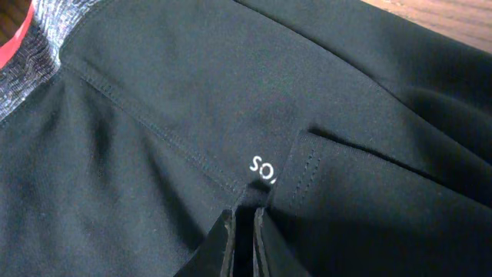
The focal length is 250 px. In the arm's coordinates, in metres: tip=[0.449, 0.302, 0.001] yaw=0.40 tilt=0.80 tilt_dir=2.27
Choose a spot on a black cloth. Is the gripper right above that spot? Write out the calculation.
Black cloth: at (297, 108)
Where the gripper would land: (244, 229)
Error right in the image: about 0.024 m
Error up in the image: about 0.049 m
Image right, in the arm's axes = (cos(yaw), sin(yaw)) = (cos(0.40), sin(0.40)) = (0.921, 0.389)
Image up, in the arm's axes = (-sin(yaw), cos(yaw)) = (-0.389, 0.921)
Move = error right * image right + error up * image up = 0.024 * (0.921, 0.389) + 0.049 * (-0.389, 0.921) = (0.003, 0.054) m
Target = tip + move = (0.449, 0.302) + (0.003, 0.054) = (0.452, 0.356) m
Distance to move = sqrt(0.003^2 + 0.054^2) = 0.054 m
Lined up (within 0.02 m)? 0.054 >= 0.02, so no
